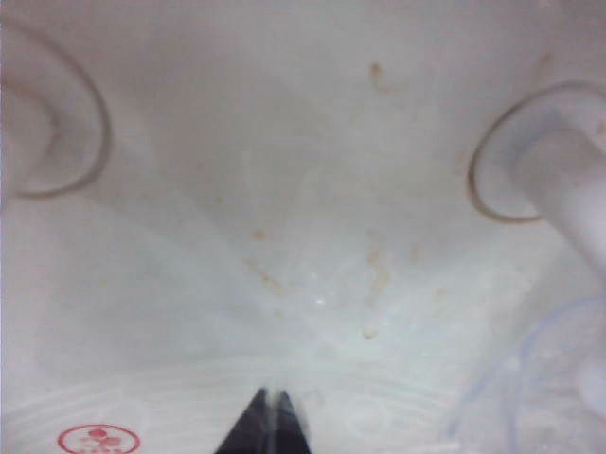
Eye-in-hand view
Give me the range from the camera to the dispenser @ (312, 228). That's 0.093 m.
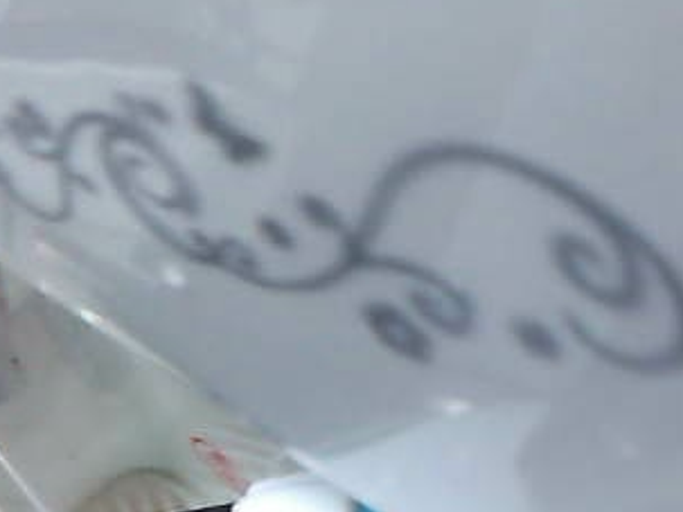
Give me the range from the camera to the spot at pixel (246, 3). That's 0.065 m.
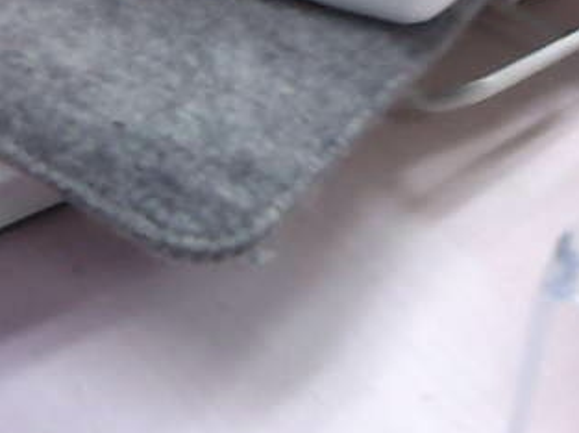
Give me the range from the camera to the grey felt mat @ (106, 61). That's 0.174 m.
